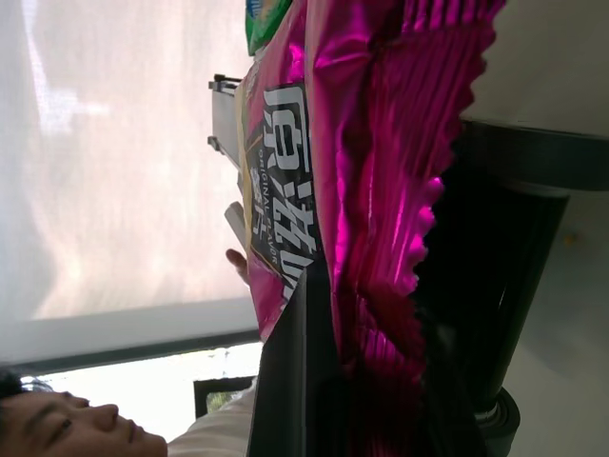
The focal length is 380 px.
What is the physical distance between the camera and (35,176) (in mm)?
897

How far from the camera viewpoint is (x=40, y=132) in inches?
34.14

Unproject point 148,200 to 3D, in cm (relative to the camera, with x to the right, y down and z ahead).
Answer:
(-41.2, -8.4, 99.0)

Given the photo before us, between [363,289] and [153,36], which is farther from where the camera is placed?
[153,36]

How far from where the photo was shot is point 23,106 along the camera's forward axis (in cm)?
83.8

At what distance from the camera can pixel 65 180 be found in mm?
918

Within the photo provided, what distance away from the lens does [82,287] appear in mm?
1025

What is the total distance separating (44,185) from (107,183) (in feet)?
0.470

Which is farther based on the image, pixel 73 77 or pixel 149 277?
pixel 149 277

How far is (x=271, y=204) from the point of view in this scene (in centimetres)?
12.0

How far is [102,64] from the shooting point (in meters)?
0.847

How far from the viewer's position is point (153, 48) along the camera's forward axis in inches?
33.88

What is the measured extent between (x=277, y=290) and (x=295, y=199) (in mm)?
40

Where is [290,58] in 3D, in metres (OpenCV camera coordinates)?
(-0.003, -0.044, 0.093)

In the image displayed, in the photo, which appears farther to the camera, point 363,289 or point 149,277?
point 149,277

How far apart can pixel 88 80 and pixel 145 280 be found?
53.6 centimetres

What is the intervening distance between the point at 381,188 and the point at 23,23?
3.406 feet

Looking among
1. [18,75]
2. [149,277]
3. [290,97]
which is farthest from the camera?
[149,277]

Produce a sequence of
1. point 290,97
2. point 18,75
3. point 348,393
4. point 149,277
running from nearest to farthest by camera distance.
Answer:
1. point 348,393
2. point 290,97
3. point 18,75
4. point 149,277

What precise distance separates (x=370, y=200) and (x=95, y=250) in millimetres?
1099

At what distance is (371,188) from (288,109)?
0.045 meters

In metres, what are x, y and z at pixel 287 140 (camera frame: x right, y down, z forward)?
(-0.004, -0.025, 0.101)

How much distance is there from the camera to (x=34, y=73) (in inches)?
32.34
